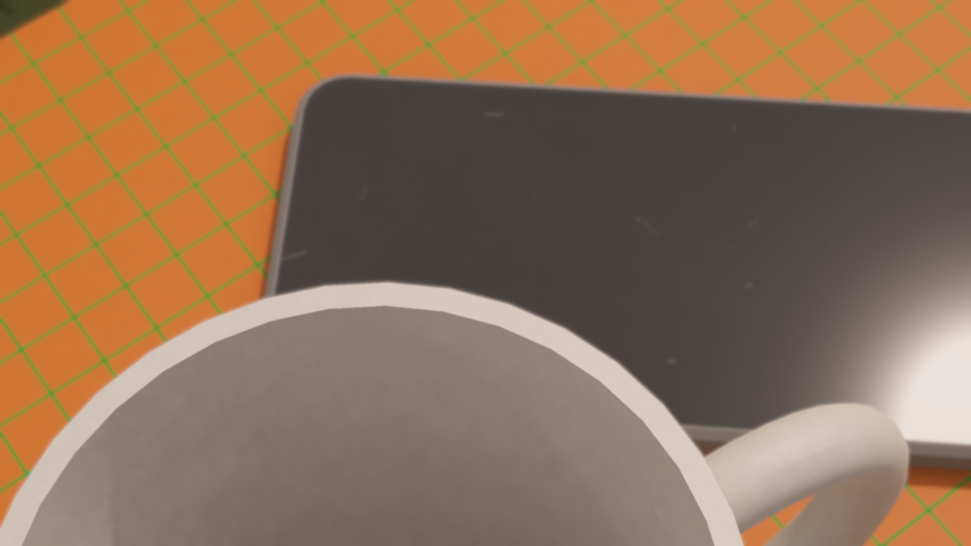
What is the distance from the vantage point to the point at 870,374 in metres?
0.29

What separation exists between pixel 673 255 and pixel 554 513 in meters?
0.08

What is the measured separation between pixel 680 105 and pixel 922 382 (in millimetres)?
70

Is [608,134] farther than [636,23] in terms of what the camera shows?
No

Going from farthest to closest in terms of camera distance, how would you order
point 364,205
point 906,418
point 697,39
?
1. point 697,39
2. point 364,205
3. point 906,418

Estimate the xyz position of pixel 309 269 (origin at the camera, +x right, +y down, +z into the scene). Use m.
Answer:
(-0.032, -0.001, 0.301)

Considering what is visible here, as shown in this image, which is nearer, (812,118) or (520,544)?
(520,544)

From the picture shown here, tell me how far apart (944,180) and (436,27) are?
105 millimetres

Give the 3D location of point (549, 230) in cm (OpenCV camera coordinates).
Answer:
(1.2, -0.8, 30.4)

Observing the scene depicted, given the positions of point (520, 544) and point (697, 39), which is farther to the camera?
point (697, 39)

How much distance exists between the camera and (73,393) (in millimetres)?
298

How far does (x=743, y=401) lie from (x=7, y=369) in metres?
0.13

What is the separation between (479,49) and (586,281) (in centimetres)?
6.2

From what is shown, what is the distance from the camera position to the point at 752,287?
29.8 cm

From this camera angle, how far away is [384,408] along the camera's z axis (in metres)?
0.21

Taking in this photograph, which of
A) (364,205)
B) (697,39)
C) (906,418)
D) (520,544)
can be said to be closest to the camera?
(520,544)

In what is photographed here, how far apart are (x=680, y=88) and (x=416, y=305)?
152 mm

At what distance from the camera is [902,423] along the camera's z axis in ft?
0.93

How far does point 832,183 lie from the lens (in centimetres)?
30.8

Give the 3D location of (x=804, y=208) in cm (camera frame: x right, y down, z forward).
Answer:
(5.9, -1.2, 30.5)

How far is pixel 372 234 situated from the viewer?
304mm

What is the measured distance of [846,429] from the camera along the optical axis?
0.20m

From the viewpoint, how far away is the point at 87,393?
0.30m
